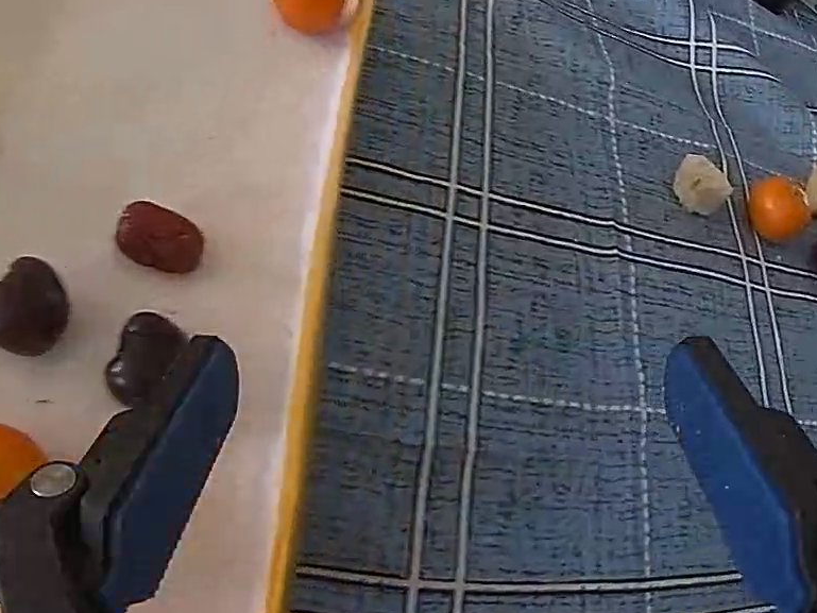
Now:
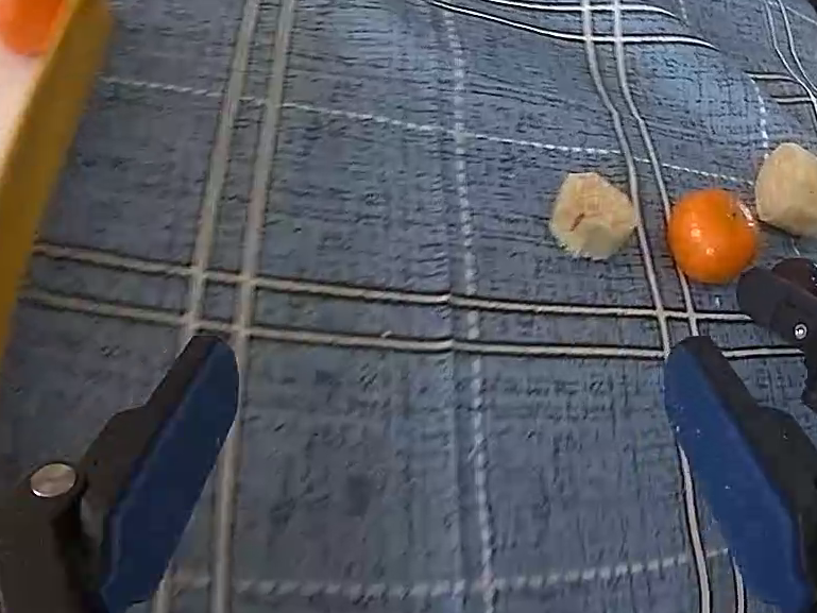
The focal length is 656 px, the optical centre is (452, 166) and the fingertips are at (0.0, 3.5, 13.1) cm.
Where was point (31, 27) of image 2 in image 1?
[324, 5]
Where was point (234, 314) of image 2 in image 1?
[478, 215]
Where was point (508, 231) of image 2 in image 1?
[647, 187]
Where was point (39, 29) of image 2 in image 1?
[333, 7]
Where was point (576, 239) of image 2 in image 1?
[690, 199]
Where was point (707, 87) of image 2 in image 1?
[775, 111]
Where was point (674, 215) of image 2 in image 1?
[752, 193]
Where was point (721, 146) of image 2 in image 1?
[783, 154]
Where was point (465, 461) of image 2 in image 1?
[628, 327]
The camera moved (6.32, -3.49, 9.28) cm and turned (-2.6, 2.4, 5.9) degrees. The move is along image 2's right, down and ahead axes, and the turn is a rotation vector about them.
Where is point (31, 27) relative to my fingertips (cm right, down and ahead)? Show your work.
In image 1: (324, 5)
Lens distortion: too large to triangulate
Estimated depth ≈ 18.8 cm
Right of the camera ≈ -14.5 cm
Down from the camera ≈ -4.8 cm
From the fingertips = (right, down, depth) - fingertips = (-14.5, -4.8, 18.8) - (0.0, 3.5, 13.1) = (-14.5, -8.3, 5.7) cm
Between the fingers? no
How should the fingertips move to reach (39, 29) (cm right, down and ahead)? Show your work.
In image 1: (333, 7)
Lens distortion: too large to triangulate
Estimated depth ≈ 19.0 cm
Right of the camera ≈ -14.3 cm
Down from the camera ≈ -4.7 cm
From the fingertips = (right, down, depth) - fingertips = (-14.3, -4.7, 19.0) - (0.0, 3.5, 13.1) = (-14.3, -8.2, 5.9) cm
Between the fingers? no
